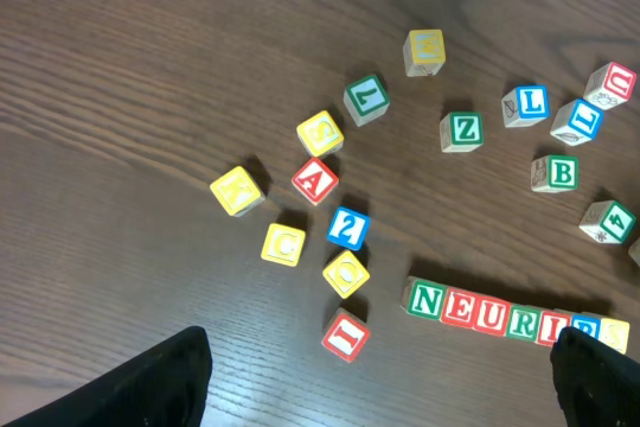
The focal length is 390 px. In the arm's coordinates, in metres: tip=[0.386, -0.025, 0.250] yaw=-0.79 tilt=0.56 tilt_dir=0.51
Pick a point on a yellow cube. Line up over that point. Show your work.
Yellow cube: pixel (345, 273)
Going straight down, the gripper lands at: (330, 277)
Error right in the picture: about 0.012 m
Error up in the picture: about 0.004 m
Picture right, in the arm's axes = (cos(yaw), sin(yaw)) = (cos(-0.79), sin(-0.79)) = (0.704, -0.710)
Picture up, in the arm's axes = (-sin(yaw), cos(yaw)) = (0.710, 0.704)
Move = error right * picture right + error up * picture up = 0.012 * (0.704, -0.710) + 0.004 * (0.710, 0.704) = (0.011, -0.006) m
Goal = tip + move = (0.386, -0.025) + (0.011, -0.006) = (0.397, -0.031) m
Length of the move = sqrt(0.011^2 + (-0.006)^2) = 0.013 m
Lined up to begin with (within 0.02 m)? 0.013 < 0.02, so yes
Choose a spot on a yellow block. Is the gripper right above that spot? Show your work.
Yellow block: pixel (285, 239)
Going straight down, the gripper lands at: (330, 277)
Error right in the picture: about -0.038 m
Error up in the picture: about 0.032 m
Picture right, in the arm's axes = (cos(yaw), sin(yaw)) = (cos(-0.79), sin(-0.79)) = (0.704, -0.710)
Picture up, in the arm's axes = (-sin(yaw), cos(yaw)) = (0.710, 0.704)
Move = error right * picture right + error up * picture up = -0.038 * (0.704, -0.710) + 0.032 * (0.710, 0.704) = (-0.004, 0.050) m
Goal = tip + move = (0.386, -0.025) + (-0.004, 0.050) = (0.382, 0.025) m
Length of the move = sqrt((-0.004)^2 + 0.050^2) = 0.050 m
Lined up (within 0.02 m)? 0.050 >= 0.02, so no
